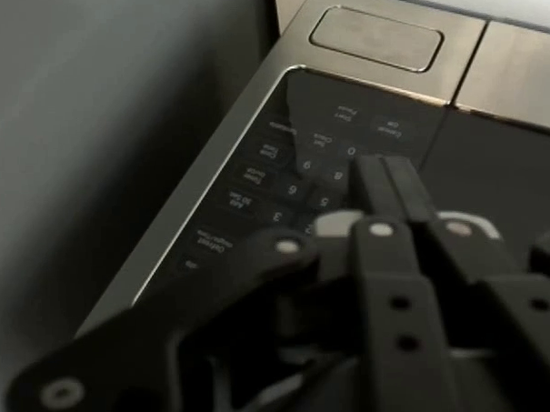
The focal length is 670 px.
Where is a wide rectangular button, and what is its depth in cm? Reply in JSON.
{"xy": [375, 38], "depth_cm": 34.9}
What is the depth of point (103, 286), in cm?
41.1
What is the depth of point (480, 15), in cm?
36.4
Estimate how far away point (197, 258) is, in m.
0.283
